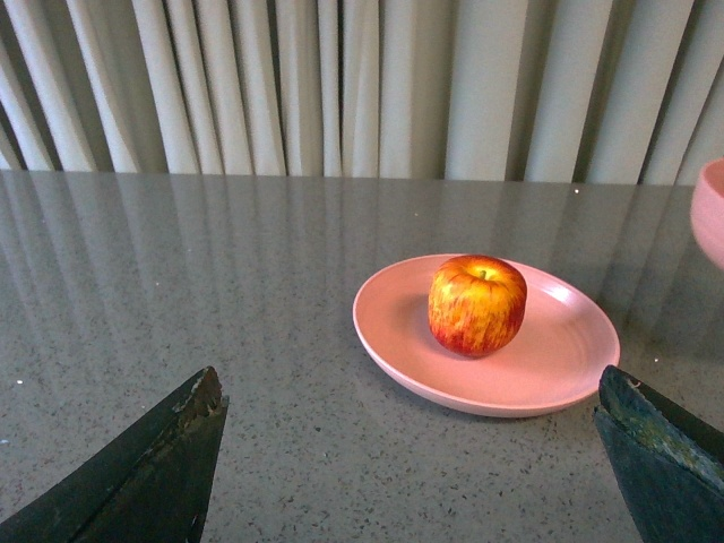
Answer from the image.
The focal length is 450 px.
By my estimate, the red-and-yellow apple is 298 millimeters from the camera.
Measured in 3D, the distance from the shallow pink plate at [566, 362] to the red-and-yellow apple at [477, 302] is 92 millimeters.
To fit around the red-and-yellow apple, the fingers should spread 67 millimeters.
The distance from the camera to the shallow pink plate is 330 millimeters.
